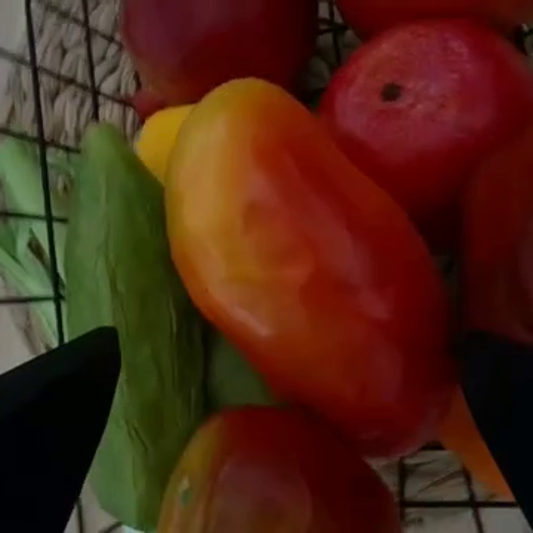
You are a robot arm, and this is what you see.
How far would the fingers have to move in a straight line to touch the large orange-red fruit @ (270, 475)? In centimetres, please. It's 3 centimetres.
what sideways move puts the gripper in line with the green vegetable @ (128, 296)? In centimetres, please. About 4 centimetres to the left.
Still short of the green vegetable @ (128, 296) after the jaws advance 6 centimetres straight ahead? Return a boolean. False
